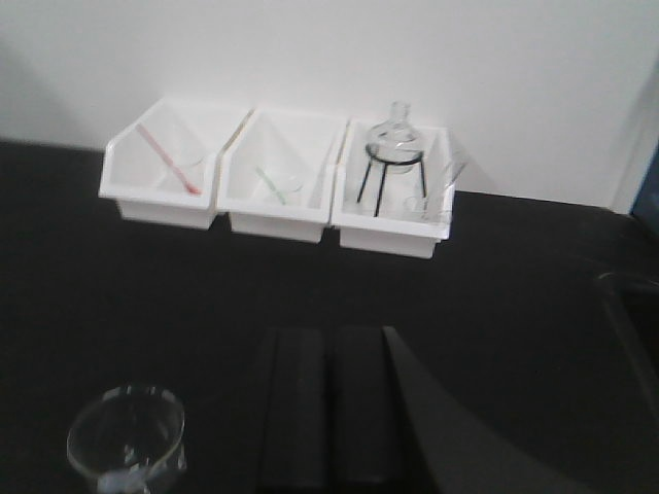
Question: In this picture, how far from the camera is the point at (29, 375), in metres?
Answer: ~0.495 metres

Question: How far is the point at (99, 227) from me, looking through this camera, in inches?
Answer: ~27.8 inches

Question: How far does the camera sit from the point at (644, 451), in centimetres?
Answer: ~47.2 centimetres

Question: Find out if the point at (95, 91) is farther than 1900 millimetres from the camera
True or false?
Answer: false

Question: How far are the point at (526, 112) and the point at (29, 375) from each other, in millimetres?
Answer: ~726 millimetres

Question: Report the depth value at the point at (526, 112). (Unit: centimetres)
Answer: ~77.5 centimetres

